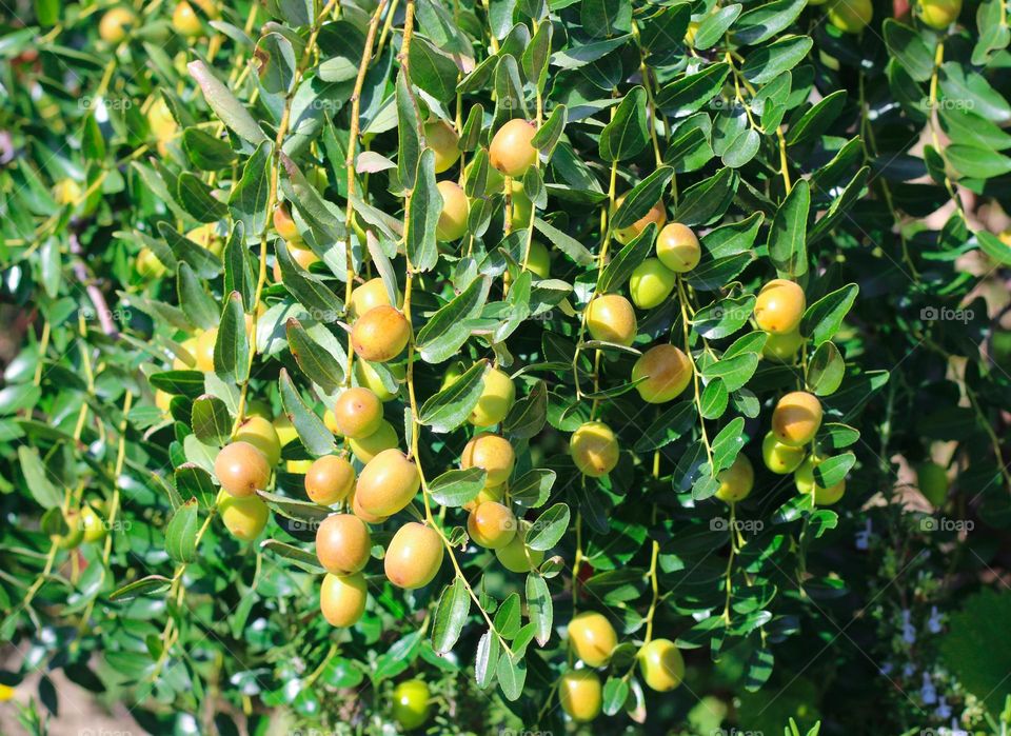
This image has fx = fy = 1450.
The unripe green fruit located at (x=413, y=556) is roughly 0.021 m across.
Width-wise, the green leaf located at (x=450, y=616) comes in at 0.012 m.
The camera sees the green leaf located at (x=450, y=616) at a depth of 0.540 m.
The unripe green fruit located at (x=413, y=556) appears at a camera distance of 0.519 m.
Measured in 3D, the distance from the green leaf located at (x=450, y=616) to the unripe green fruit located at (x=413, y=556) is 0.035 m.
